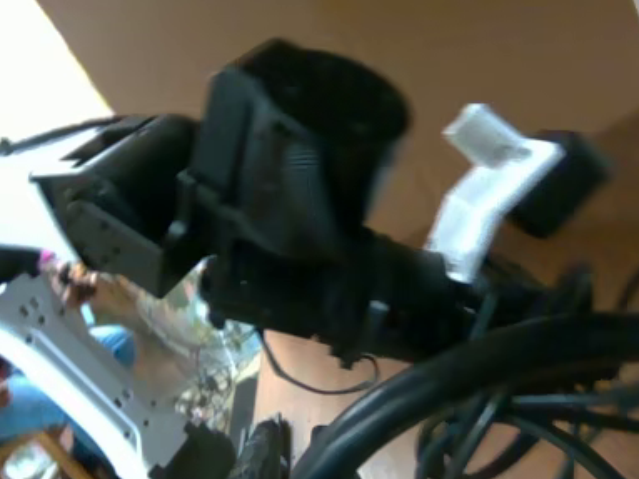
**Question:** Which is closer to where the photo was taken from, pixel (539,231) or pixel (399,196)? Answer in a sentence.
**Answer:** Pixel (539,231) is closer to the camera.

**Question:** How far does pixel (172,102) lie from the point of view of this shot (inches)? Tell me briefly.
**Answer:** 34.7 inches, roughly.

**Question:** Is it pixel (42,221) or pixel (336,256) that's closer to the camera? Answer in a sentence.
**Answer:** That would be pixel (336,256).

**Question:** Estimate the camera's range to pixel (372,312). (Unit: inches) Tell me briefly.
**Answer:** Looks like 9.2 inches.

